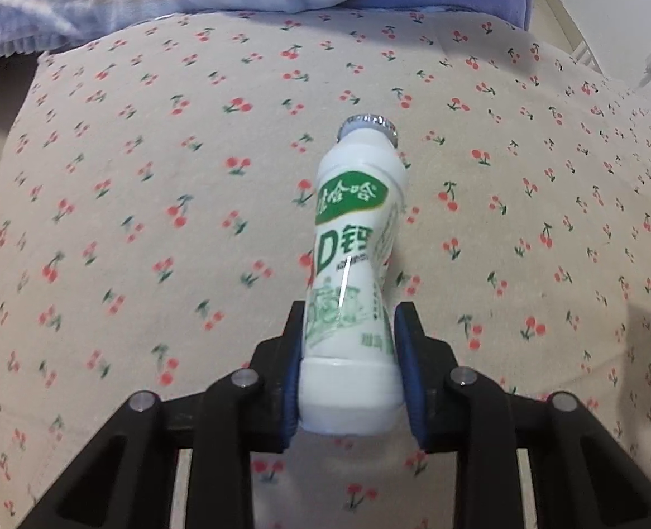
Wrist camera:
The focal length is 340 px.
Looking through the camera, the spot at pixel 96,168 is about 17 cm away.
Seen from the camera, of the spot at pixel 79,95 and the spot at pixel 125,24 the further one is the spot at pixel 125,24.
In this image, the spot at pixel 346,457 is behind the spot at pixel 331,362 by roughly 6 cm.
Looking at the spot at pixel 482,403 and the spot at pixel 105,118, what sits nearer the lens is the spot at pixel 482,403.
The straight-line distance between the spot at pixel 96,168 and the spot at pixel 125,24 is 22 cm.
The spot at pixel 346,457 lies at a distance from the spot at pixel 105,118 of about 25 cm.
